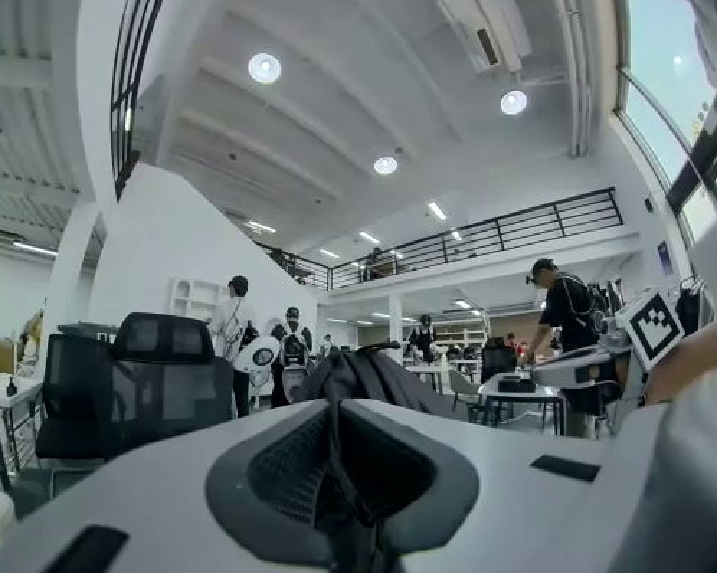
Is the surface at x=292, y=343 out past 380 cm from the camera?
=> No.
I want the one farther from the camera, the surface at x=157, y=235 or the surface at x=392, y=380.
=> The surface at x=157, y=235.
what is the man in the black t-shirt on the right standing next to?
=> he's standing next to a white table.
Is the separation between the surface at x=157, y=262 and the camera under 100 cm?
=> No.
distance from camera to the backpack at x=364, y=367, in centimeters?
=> 31 cm.
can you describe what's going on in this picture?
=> it's a wide, fisheye view of a big white room with a high ceiling, round lights and an upper level behind a black railing. several people are standing around, some wearing caps and backpacks, among desks and office chairs. a gripper with dark, ridged jaws is in the foreground, with some dark fabric at it.
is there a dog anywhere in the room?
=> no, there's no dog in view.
